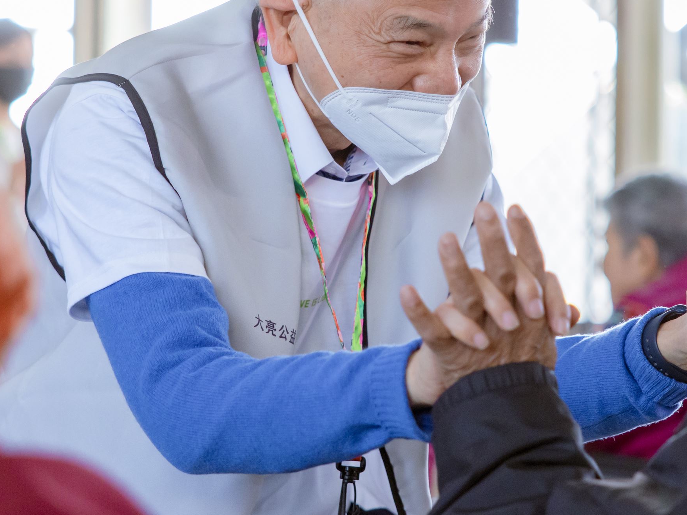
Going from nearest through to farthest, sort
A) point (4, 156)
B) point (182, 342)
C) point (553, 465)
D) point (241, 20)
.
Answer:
point (553, 465)
point (182, 342)
point (241, 20)
point (4, 156)

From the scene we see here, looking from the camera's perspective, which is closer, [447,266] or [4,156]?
[447,266]

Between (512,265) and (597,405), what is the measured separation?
16.8 inches

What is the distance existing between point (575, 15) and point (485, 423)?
4.35 metres

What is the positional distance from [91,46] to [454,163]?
4.47 meters

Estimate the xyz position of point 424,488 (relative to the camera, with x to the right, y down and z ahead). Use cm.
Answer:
(11, 30, 186)

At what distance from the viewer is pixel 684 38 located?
5457 mm

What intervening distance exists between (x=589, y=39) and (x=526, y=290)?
14.0 feet

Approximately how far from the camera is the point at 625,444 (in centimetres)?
309

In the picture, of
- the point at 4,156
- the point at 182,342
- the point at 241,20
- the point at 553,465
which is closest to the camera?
the point at 553,465

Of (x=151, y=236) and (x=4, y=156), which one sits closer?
(x=151, y=236)

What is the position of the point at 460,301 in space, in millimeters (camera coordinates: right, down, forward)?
(106, 40, 1295)

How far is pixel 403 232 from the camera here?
1914 millimetres

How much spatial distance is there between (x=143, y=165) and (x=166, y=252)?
126 mm

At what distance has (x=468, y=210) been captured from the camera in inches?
76.9

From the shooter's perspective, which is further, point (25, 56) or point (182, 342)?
point (25, 56)

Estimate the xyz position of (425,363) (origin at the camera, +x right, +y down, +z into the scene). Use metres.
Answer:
(0.08, 0.10, 1.32)

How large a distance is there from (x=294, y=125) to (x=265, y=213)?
130mm

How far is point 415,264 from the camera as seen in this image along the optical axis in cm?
191

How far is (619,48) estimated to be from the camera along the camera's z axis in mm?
5388

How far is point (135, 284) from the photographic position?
5.11 ft

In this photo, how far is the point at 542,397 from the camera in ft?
4.16

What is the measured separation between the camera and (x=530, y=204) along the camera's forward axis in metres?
5.47
